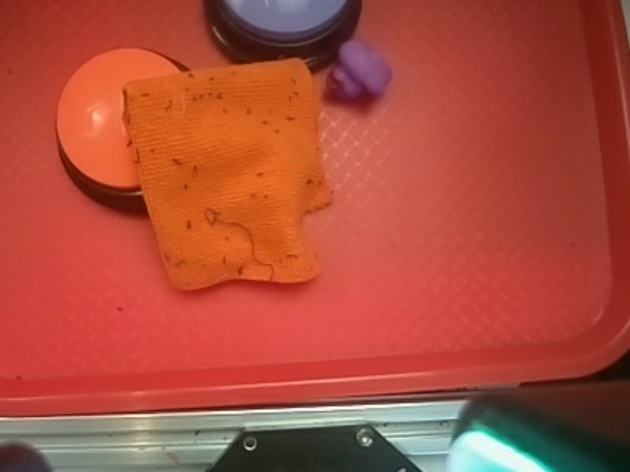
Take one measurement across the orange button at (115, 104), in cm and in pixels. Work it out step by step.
Real size ≈ 7.8 cm
Opposite edges: (87, 195), (133, 49)
Apparent size = sqrt((133 - 87)^2 + (195 - 49)^2) = 153 px
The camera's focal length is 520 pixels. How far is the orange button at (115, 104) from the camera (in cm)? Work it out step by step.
Distance from the camera = focal length * real size / apparent size = 520 * 7.8 / 153 = 26.5 cm
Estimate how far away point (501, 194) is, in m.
0.291
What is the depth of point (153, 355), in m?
0.280
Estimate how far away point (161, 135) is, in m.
0.222
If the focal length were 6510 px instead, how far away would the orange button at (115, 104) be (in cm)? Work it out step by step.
Distance from the camera = focal length * real size / apparent size = 6510 * 7.8 / 153 = 331.9 cm
